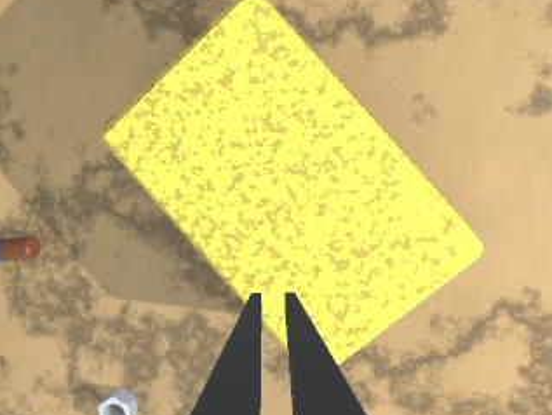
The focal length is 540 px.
> Tell me the distance between the sponge near (289, 182) and point (263, 32). I need it in metres. No need to be exact.
0.04
> Give me the range from the camera to the sponge near (289, 182). I need it in metres. No need to be exact.
0.15
> Along the viewing direction, how far away is point (511, 72)? I need it in metres. No need to be exact.
0.17
> Could you estimate how far point (263, 32) is from the camera? I need it in metres. No need to be exact.
0.15
> Looking at this photo, what's the depth of point (255, 135)? I need it in metres. No need to be exact.
0.15
